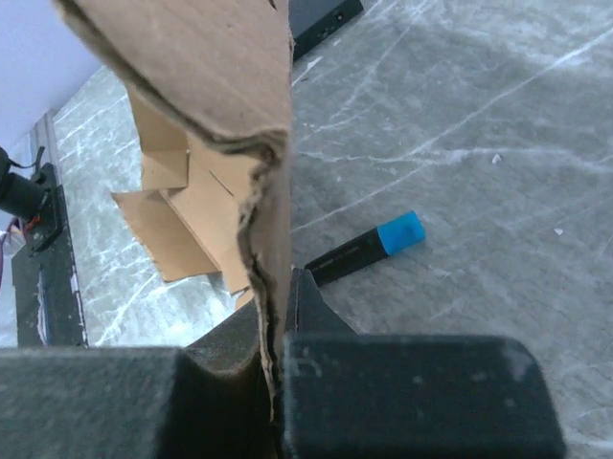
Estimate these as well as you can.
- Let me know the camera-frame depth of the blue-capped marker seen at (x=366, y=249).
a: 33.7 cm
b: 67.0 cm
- a
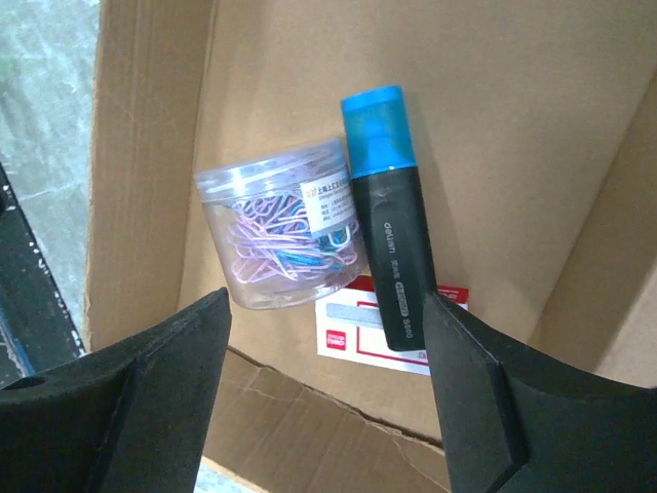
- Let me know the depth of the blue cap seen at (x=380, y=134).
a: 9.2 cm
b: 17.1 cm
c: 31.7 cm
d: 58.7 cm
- b
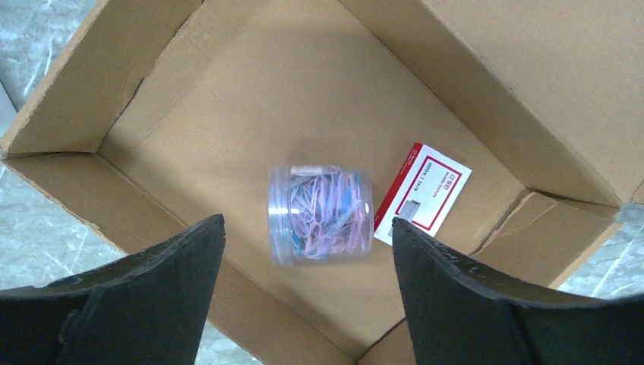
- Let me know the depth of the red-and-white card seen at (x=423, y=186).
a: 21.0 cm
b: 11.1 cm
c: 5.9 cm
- a
